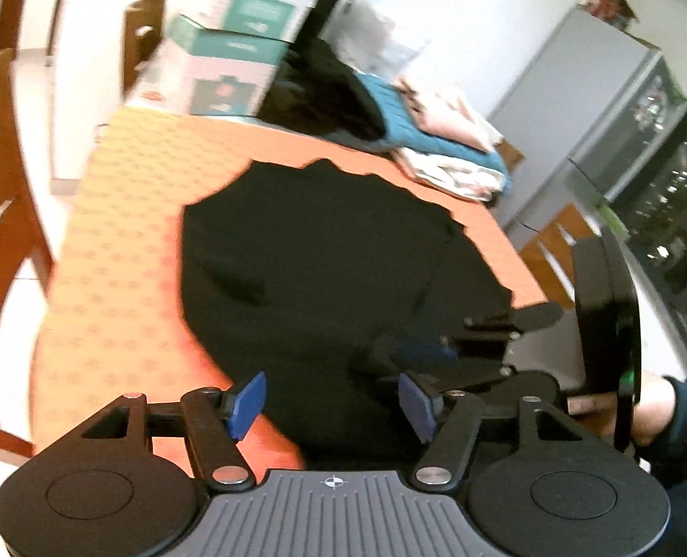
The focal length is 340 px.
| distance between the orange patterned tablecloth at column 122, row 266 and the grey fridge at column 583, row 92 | 1686 millimetres |
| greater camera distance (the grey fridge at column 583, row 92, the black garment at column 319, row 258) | the grey fridge |
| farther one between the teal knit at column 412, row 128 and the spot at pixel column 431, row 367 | the teal knit at column 412, row 128 |
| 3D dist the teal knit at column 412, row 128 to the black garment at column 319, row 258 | 422 millimetres |
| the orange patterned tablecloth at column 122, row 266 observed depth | 260 millimetres |
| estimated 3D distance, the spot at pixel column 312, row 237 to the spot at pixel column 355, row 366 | 156 millimetres |
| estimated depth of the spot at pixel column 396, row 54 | 806 millimetres |
